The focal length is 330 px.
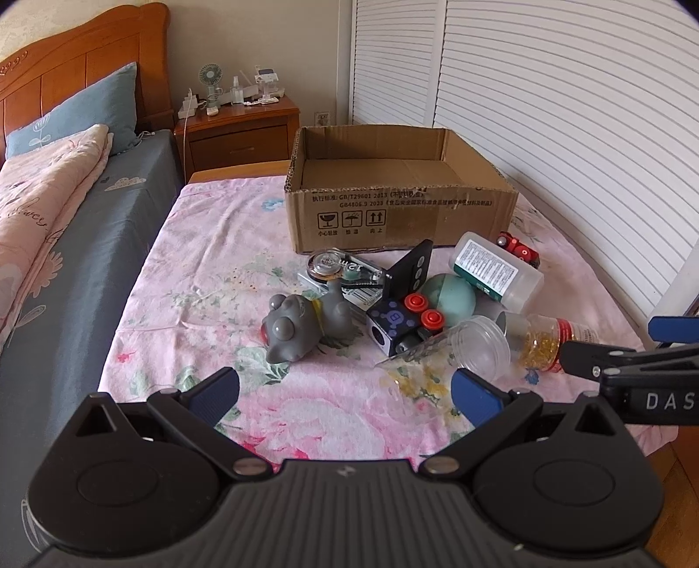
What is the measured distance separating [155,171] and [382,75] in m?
0.897

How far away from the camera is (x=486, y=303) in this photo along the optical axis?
30.2cm

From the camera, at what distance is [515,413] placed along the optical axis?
7.7 cm

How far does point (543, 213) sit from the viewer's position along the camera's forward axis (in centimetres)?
55.5

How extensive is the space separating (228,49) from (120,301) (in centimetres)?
125.6

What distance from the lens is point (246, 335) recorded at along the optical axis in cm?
27.0

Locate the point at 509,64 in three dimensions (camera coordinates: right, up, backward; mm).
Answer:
(343, 480, -492)

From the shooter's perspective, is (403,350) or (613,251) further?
(613,251)

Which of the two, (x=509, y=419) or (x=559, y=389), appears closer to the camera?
(x=509, y=419)

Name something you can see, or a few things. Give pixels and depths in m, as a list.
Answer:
- pink floral sheet (209, 262): 0.341 m

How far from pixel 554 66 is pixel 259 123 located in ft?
3.214

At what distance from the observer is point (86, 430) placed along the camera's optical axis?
6.1cm

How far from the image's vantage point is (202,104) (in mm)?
1098

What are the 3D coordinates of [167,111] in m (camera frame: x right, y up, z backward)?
(-0.717, 0.734, -1.018)

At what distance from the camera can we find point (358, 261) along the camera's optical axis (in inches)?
12.31

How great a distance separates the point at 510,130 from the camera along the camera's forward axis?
0.570 metres

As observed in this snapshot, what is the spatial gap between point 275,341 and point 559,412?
0.651 ft

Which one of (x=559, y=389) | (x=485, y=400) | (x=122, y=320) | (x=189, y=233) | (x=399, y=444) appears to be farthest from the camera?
(x=189, y=233)
